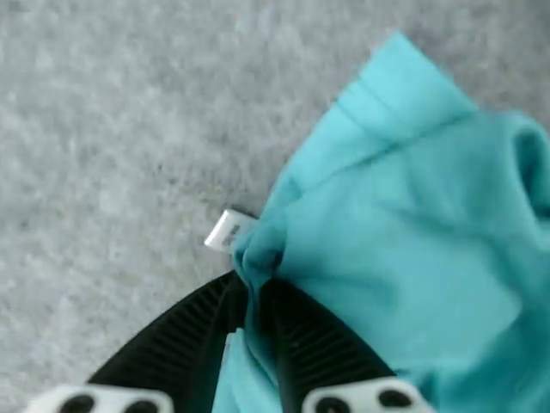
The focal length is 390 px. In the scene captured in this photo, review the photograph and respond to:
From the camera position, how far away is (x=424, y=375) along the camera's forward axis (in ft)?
0.391

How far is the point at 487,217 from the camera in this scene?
9.9 cm

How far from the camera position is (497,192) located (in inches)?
3.78

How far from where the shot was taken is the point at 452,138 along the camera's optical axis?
0.093 meters

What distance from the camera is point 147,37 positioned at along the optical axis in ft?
0.294

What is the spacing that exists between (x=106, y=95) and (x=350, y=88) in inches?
2.33

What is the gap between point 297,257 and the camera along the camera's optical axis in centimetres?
11.0

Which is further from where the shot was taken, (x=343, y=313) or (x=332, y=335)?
(x=343, y=313)

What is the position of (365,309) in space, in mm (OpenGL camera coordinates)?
(28, -30, -112)

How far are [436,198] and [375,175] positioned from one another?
0.016 metres

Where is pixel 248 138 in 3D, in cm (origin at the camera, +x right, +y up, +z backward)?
(-0.4, 1.6, -10.0)

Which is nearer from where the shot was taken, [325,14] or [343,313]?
[325,14]

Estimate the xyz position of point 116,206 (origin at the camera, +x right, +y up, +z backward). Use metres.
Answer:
(-0.042, -0.001, -0.110)

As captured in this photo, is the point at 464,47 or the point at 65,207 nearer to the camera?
the point at 464,47

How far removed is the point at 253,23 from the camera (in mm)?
88

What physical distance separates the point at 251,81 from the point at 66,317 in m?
0.099

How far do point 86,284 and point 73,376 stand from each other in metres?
0.047

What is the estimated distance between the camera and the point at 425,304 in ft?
0.359

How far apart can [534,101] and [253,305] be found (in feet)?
0.294

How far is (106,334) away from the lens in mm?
135
